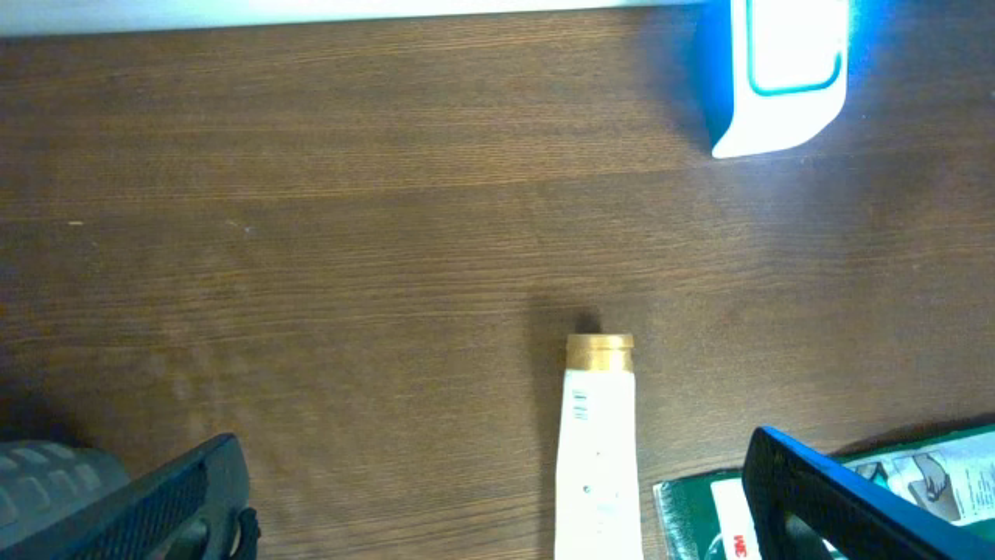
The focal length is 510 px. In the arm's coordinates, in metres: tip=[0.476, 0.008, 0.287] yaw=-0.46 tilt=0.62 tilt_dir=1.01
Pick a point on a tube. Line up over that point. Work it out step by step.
Tube: at (599, 523)
Going straight down, the gripper lands at: (471, 385)
Gap right in the picture: about 0.090 m
Gap up in the picture: about -0.093 m
Picture right, in the arm's axes = (cos(yaw), sin(yaw)) = (cos(-0.46), sin(-0.46)) = (0.896, -0.444)
Picture up, in the arm's axes = (-sin(yaw), cos(yaw)) = (0.444, 0.896)
Move = gap right * picture right + gap up * picture up = 0.090 * (0.896, -0.444) + (-0.093) * (0.444, 0.896) = (0.039, -0.123) m
Target = tip + move = (0.476, 0.008) + (0.039, -0.123) = (0.515, -0.115) m
Distance to move = sqrt(0.039^2 + (-0.123)^2) = 0.129 m
Already lined up (within 0.02 m)? 0.129 >= 0.02, so no
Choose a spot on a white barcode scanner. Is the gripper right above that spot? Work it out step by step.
White barcode scanner: at (771, 41)
Going straight down, the gripper lands at: (471, 385)
Gap right in the picture: about 0.208 m
Gap up in the picture: about 0.245 m
Picture right, in the arm's axes = (cos(yaw), sin(yaw)) = (cos(-0.46), sin(-0.46)) = (0.896, -0.444)
Picture up, in the arm's axes = (-sin(yaw), cos(yaw)) = (0.444, 0.896)
Move = gap right * picture right + gap up * picture up = 0.208 * (0.896, -0.444) + 0.245 * (0.444, 0.896) = (0.295, 0.127) m
Target = tip + move = (0.476, 0.008) + (0.295, 0.127) = (0.771, 0.135) m
Distance to move = sqrt(0.295^2 + 0.127^2) = 0.321 m
Lined up (within 0.02 m)? 0.321 >= 0.02, so no
